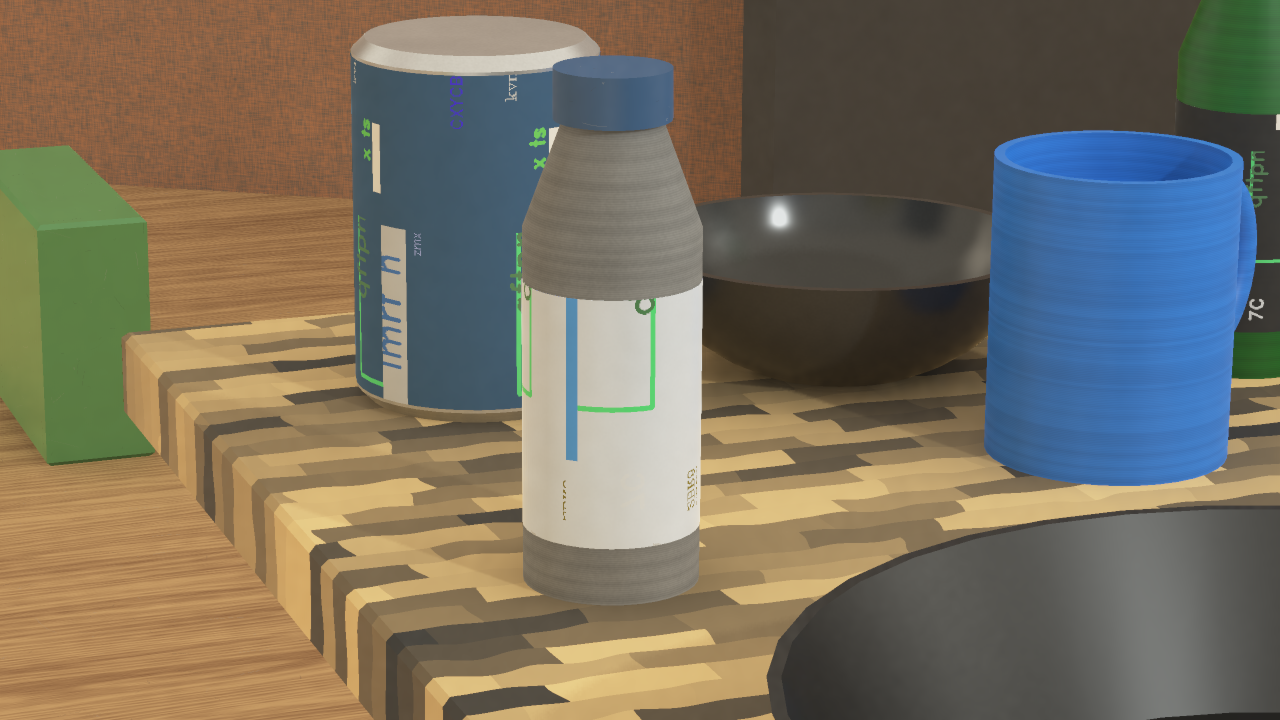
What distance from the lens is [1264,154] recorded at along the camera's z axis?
1037mm

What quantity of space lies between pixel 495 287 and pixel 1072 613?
0.888ft

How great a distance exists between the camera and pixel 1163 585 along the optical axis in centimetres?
78.4

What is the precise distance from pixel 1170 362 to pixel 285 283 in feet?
8.73

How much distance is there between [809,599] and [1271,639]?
12.9 cm

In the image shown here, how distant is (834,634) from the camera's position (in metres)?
0.72

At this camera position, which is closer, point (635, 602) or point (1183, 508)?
point (1183, 508)

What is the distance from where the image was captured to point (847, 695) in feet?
2.35

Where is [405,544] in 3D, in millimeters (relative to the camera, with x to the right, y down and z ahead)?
(-62, 49, 901)

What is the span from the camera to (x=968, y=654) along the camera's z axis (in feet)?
2.48

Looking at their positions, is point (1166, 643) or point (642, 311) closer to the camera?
point (1166, 643)

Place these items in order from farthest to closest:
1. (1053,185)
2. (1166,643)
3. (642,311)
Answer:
(1053,185) → (642,311) → (1166,643)

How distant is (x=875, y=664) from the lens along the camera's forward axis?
733 mm

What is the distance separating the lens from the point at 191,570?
2690 mm

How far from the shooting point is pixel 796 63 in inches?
137.10

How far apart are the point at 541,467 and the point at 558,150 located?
0.08 m

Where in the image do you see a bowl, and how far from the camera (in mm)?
(843,257), 1117 mm

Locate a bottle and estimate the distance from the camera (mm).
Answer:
[611,345], 838 mm

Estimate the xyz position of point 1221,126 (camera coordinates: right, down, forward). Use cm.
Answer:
(17.8, -7.1, 103.9)
